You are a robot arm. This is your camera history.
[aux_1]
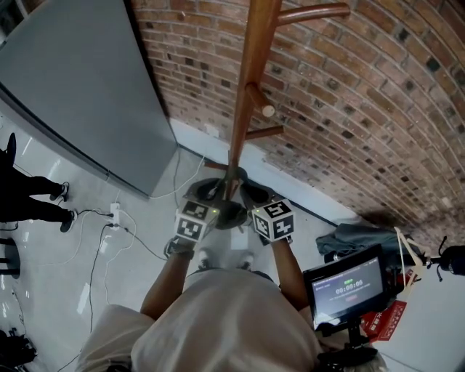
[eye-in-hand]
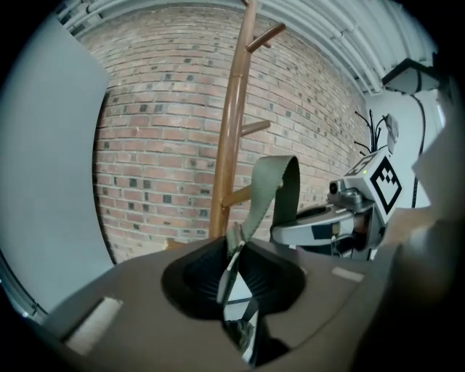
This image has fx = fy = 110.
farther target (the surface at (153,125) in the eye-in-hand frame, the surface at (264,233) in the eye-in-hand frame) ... The surface at (264,233) in the eye-in-hand frame
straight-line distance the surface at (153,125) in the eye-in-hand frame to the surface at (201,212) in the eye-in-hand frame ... 18.3 in
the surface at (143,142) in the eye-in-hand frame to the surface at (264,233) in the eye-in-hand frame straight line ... 31.9 in
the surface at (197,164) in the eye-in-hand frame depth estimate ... 18.5 in
